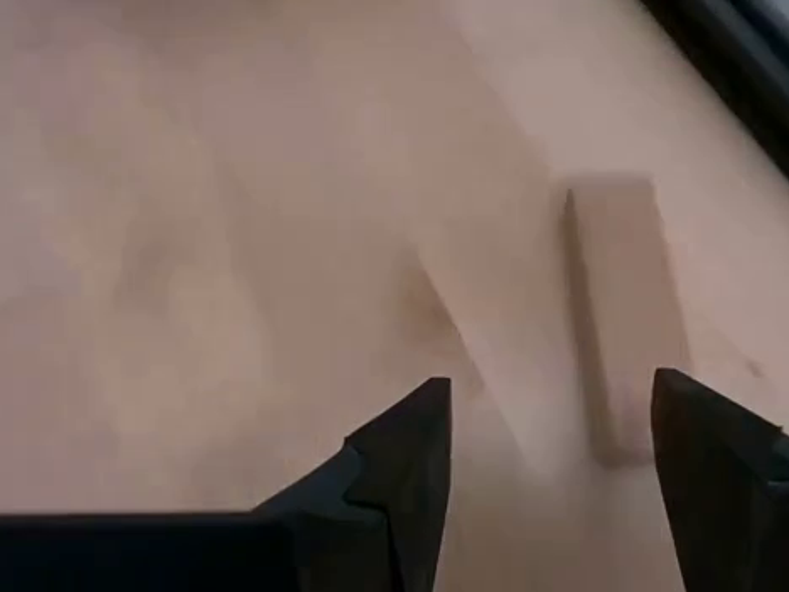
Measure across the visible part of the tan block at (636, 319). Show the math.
True span ≈ 2.8 cm
Edges: (574, 328), (681, 314)
Span in the image = √((681 − 574)² + (328 − 314)²) = 108 px
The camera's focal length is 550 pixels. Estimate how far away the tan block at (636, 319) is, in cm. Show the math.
Depth = focal length × true span ÷ span in the image = 550 × 2.8 ÷ 108 = 14.3 cm
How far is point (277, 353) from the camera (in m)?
0.152
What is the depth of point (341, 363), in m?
0.150
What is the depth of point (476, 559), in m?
0.132
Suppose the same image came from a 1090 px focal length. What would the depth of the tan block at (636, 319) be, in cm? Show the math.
Depth = focal length × true span ÷ span in the image = 1090 × 2.8 ÷ 108 = 28.3 cm
